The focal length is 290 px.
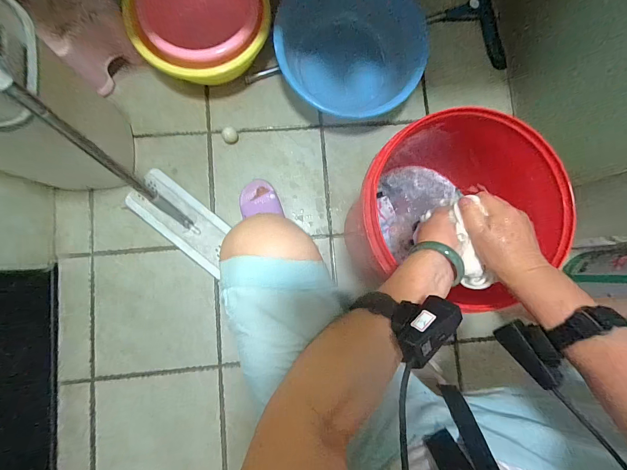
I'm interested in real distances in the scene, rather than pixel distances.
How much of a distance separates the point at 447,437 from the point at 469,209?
0.279 meters

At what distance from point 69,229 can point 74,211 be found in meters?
0.046

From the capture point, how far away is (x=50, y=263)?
711mm

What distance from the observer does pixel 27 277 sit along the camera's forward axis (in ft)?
2.195

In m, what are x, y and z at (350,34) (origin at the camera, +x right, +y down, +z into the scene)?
(0.097, -0.526, 0.753)

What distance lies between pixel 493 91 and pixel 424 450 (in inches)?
35.54

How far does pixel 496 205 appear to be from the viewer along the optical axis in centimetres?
36.5

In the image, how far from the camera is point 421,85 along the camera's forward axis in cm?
81.0

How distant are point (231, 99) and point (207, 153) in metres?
0.164

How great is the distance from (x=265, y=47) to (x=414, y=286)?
2.408 ft

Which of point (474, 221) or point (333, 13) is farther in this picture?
point (333, 13)

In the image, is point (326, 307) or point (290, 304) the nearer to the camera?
point (290, 304)

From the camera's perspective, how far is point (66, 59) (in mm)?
650

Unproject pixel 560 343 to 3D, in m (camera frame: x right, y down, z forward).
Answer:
(0.248, 0.109, 0.290)

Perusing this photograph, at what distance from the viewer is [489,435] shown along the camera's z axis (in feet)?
1.217

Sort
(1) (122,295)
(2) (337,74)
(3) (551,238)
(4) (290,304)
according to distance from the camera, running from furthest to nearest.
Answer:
(2) (337,74)
(1) (122,295)
(3) (551,238)
(4) (290,304)

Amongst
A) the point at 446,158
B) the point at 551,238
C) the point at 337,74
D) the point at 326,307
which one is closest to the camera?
the point at 326,307

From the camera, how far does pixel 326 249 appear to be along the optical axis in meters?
0.758

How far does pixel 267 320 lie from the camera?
263 mm

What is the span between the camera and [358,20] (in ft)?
2.421

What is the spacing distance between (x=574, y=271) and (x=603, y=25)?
56.8 cm

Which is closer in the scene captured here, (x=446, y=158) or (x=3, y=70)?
(x=3, y=70)

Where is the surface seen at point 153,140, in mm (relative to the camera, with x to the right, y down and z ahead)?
(-416, -247, 751)
